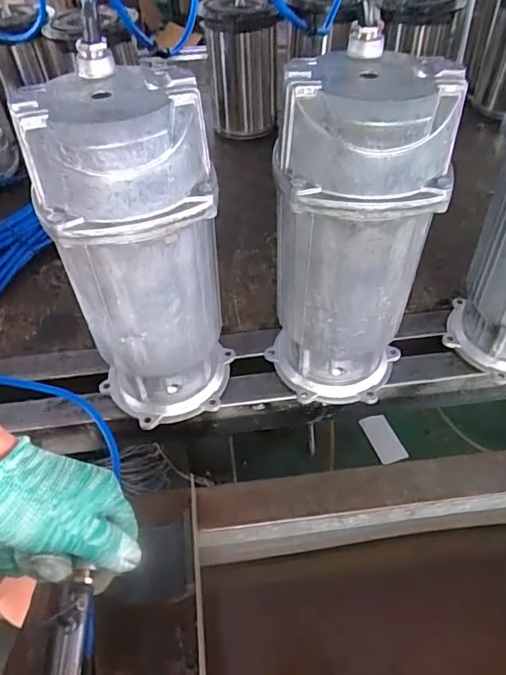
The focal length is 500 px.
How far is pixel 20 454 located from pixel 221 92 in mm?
753

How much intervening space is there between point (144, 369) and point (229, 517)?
0.493ft

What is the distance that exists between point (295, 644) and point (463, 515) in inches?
9.26

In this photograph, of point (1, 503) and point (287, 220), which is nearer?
point (1, 503)

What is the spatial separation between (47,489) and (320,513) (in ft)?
0.765

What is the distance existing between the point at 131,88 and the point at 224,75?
590 millimetres

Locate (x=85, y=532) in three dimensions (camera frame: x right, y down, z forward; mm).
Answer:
(-112, 130, 337)

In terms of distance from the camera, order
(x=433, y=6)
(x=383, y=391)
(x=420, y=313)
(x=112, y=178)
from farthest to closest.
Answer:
(x=433, y=6) > (x=420, y=313) > (x=383, y=391) > (x=112, y=178)

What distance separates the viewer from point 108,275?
0.368m

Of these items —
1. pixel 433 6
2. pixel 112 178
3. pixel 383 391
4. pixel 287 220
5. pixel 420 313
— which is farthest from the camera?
pixel 433 6

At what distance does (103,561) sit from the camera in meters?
0.353

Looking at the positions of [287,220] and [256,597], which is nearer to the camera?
[287,220]

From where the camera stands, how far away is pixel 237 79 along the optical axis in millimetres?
864

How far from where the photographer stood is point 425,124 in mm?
318

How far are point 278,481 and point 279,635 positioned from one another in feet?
0.695

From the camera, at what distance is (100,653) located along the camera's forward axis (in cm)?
37.7

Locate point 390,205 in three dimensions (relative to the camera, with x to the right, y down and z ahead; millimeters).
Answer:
(94, -90, 344)

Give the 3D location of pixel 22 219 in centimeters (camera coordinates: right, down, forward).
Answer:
(-29.9, -15.3, 65.4)

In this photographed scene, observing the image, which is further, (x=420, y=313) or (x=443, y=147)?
(x=420, y=313)

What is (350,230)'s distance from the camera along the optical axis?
36.3cm

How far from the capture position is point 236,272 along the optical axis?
65.8cm

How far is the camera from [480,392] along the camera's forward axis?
0.563m

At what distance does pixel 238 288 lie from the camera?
24.83 inches
